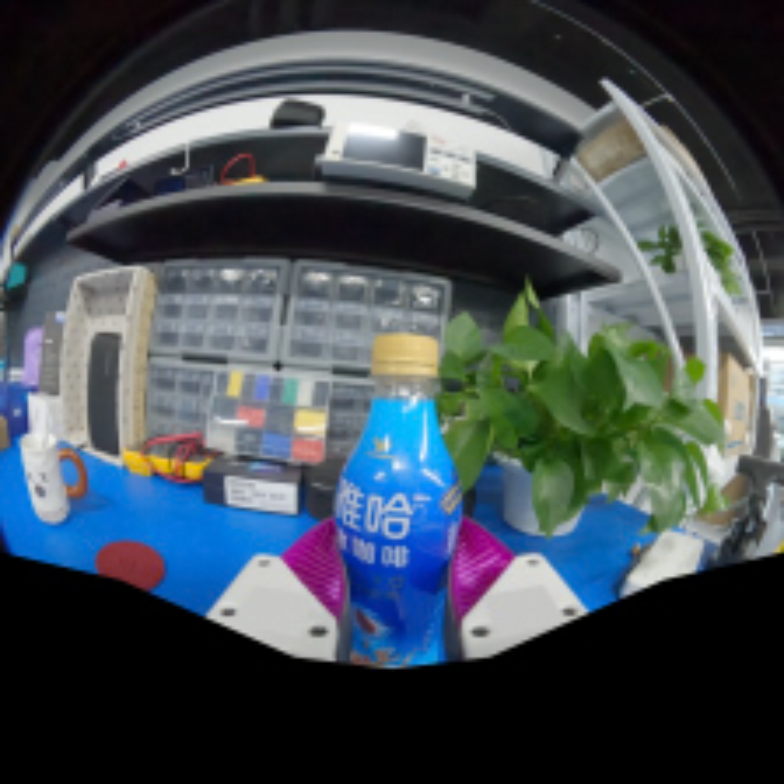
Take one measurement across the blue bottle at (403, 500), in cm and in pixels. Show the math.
Actual size: about 4.4 cm
Edge pixels: (337, 500), (460, 500)
Size in pixels = 460 - 337 = 123 px
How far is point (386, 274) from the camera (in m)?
0.502
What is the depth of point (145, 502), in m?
0.286
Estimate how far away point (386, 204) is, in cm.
36.4
